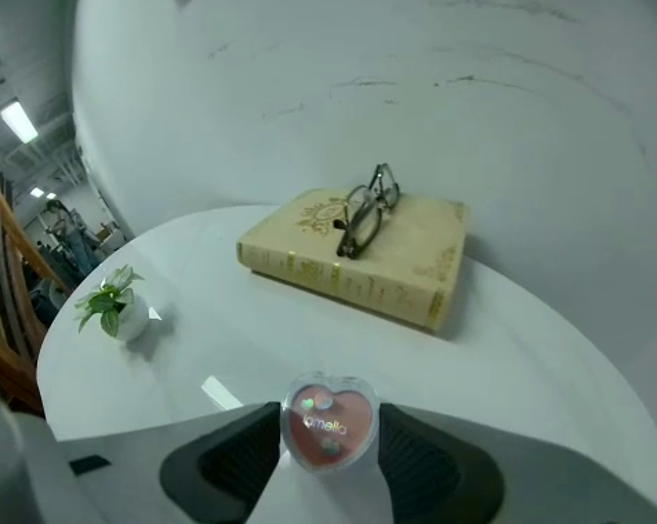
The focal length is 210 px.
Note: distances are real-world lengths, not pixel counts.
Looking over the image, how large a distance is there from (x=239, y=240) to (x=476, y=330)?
0.842 feet

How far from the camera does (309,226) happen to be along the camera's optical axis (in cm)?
22.3

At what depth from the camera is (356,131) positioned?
0.260 meters

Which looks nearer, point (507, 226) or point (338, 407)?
point (338, 407)

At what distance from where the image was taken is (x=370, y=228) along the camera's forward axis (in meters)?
0.199

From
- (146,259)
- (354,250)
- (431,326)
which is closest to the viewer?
(431,326)

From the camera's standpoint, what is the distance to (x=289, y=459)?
0.093m

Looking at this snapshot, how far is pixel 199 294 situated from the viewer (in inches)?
9.49

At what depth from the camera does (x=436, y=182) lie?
239 mm

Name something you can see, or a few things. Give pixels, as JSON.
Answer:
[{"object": "small potted plant", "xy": [120, 306]}, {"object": "clear heart-shaped makeup compact", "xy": [327, 424]}]

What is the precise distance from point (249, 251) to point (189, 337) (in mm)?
114

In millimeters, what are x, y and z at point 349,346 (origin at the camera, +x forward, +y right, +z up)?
(153, 17, -66)

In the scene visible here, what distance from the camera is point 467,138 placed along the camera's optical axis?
7.59 inches

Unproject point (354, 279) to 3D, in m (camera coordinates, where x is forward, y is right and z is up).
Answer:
(0.161, 0.020, -0.013)

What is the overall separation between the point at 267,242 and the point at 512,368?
0.249 metres

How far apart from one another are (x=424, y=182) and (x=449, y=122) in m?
0.077

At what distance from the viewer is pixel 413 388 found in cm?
11.9

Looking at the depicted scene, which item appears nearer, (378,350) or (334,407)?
(334,407)
